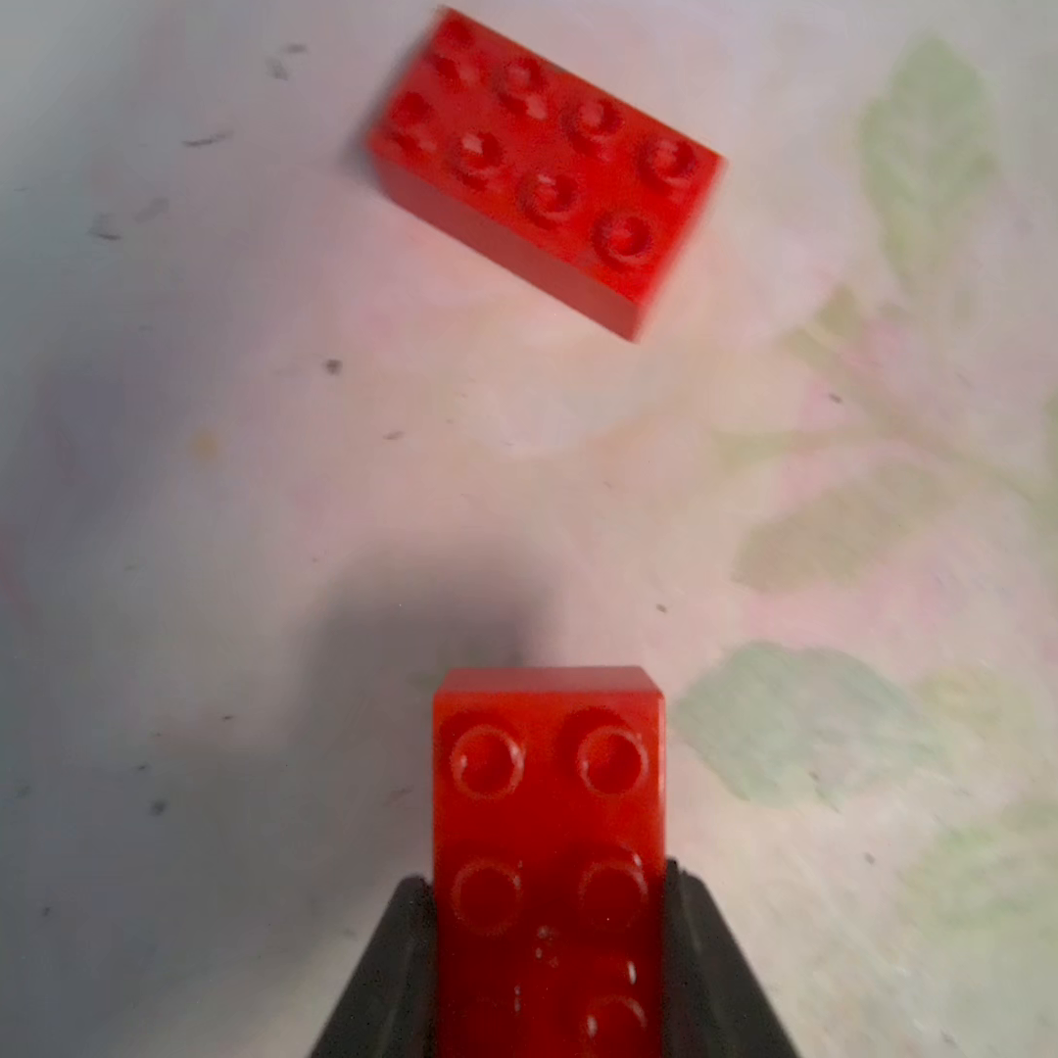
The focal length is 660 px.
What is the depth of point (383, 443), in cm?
13.9
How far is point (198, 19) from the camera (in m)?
0.15
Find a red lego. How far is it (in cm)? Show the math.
Location: (513, 154)
Edge pixels: (393, 93), (677, 249)
Size in pixels = √((677 - 393)² + (249 - 93)²) = 324 px
True size ≈ 6.1 cm
Depth = focal length · true size / size in pixels = 660 · 6.1 / 324 = 12.4 cm
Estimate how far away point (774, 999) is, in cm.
12.6
